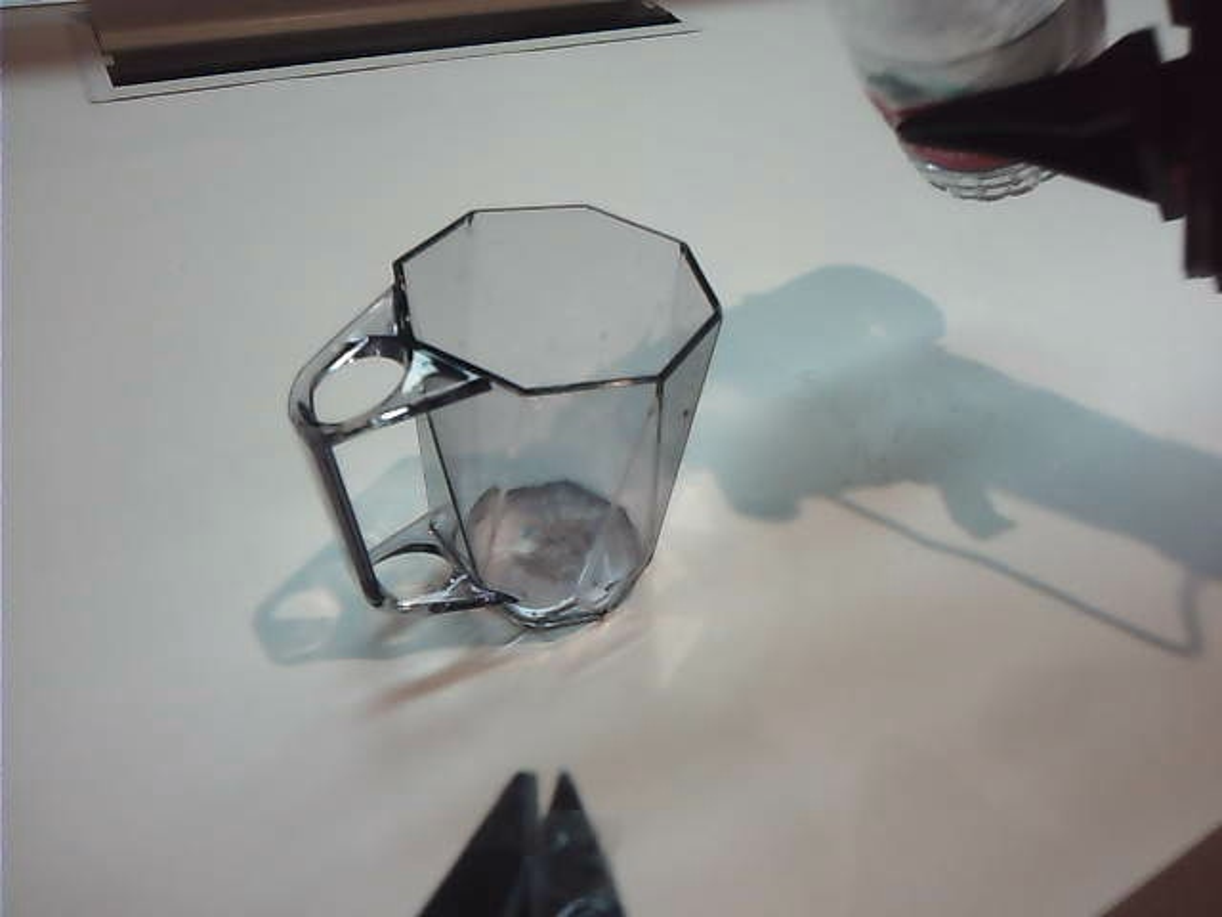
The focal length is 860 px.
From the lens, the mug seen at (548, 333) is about two hundred fifty-seven millimetres away.
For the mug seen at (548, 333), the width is ninety-six millimetres.
